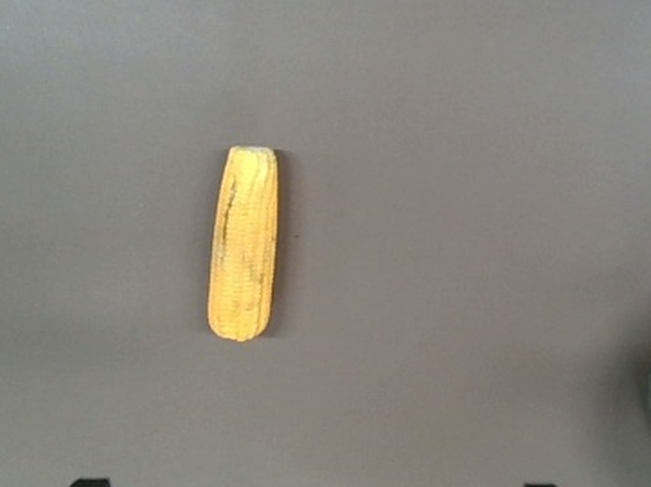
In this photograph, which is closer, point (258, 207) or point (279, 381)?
point (258, 207)

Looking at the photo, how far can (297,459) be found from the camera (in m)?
0.62

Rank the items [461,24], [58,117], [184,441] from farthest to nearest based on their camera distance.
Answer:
[184,441], [58,117], [461,24]

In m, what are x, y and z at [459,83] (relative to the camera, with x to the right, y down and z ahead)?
(0.106, -0.126, 0.544)

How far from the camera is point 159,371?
62.0 cm

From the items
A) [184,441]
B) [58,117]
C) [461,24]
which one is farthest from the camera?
[184,441]

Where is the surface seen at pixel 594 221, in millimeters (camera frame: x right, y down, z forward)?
(219, -18, 553)

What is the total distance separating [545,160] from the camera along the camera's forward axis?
0.55 meters

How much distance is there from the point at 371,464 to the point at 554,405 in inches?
6.68

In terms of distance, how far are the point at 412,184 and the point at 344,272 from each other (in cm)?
9.3

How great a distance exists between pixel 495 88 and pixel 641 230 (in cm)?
16.6

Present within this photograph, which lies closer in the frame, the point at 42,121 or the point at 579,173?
the point at 579,173

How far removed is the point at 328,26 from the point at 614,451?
435 mm

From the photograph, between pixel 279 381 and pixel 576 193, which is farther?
pixel 279 381

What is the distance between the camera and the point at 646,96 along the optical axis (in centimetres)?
53.0

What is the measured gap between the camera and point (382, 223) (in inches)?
22.55

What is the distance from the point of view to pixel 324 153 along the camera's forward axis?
567 millimetres

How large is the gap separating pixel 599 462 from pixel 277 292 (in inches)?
12.56

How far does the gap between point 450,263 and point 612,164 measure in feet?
0.50

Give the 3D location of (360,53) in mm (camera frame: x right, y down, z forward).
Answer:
(28, -150, 547)

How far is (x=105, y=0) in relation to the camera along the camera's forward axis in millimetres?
561

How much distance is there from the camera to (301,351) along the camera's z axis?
0.60m

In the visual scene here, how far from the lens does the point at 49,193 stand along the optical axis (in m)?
0.60
